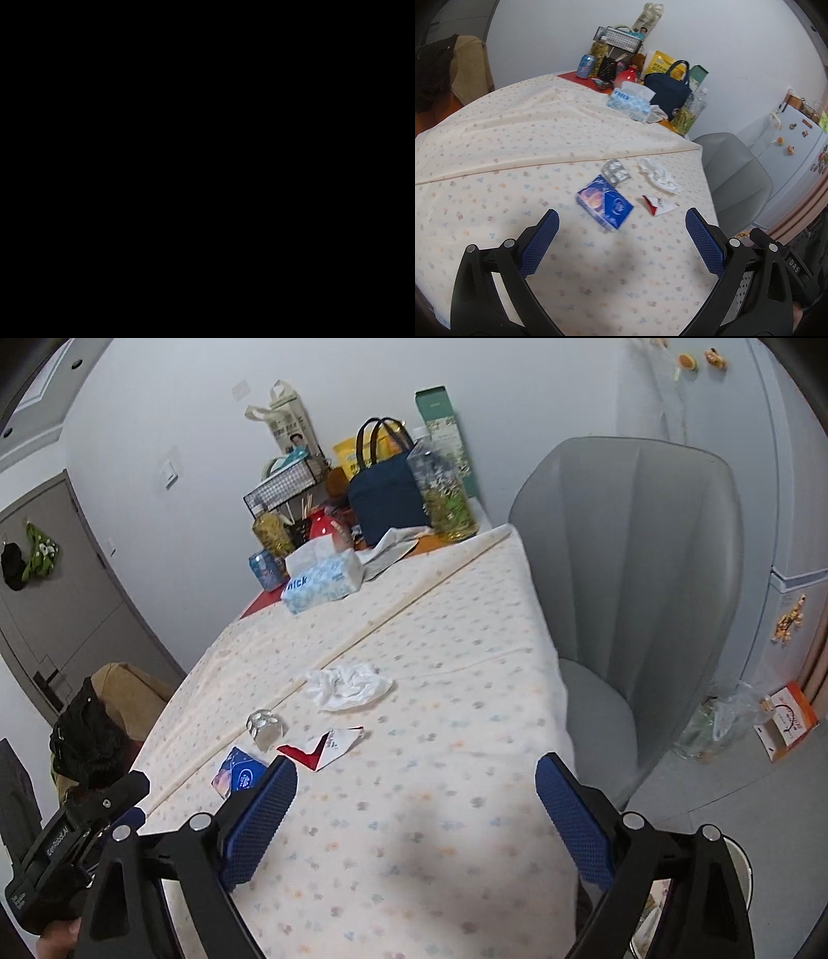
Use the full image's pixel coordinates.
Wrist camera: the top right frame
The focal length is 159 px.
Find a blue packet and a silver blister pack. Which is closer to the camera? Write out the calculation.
Blue packet: at (604, 205), depth ~ 21.0 cm
Silver blister pack: at (616, 171), depth ~ 26.2 cm
Compare the depths: 21.0 < 26.2
Closer: blue packet
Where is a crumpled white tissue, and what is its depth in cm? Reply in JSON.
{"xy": [659, 176], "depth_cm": 30.9}
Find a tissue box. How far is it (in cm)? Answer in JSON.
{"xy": [630, 102], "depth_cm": 46.6}
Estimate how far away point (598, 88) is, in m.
0.61
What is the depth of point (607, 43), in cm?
68.8
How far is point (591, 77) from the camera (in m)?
0.70
